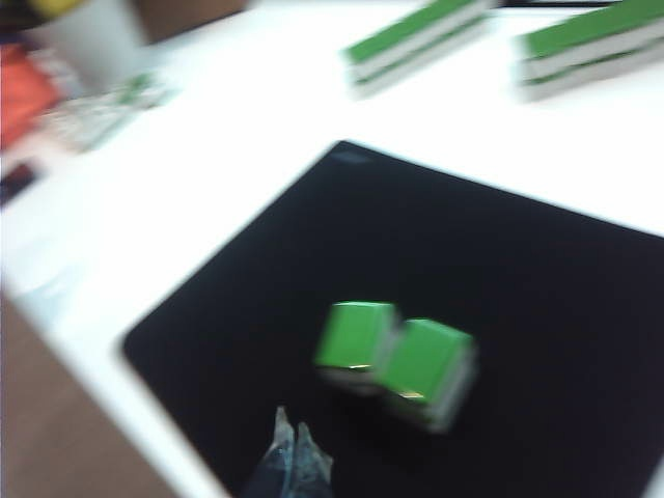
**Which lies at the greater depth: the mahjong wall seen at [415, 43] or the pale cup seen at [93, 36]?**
the pale cup

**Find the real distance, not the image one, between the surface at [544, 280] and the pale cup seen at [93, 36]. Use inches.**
29.2 in

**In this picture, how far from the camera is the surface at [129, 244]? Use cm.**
49.7 cm

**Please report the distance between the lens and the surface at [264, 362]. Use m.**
0.339 m

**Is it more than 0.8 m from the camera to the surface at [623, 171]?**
no

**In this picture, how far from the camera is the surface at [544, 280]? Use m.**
0.307 m

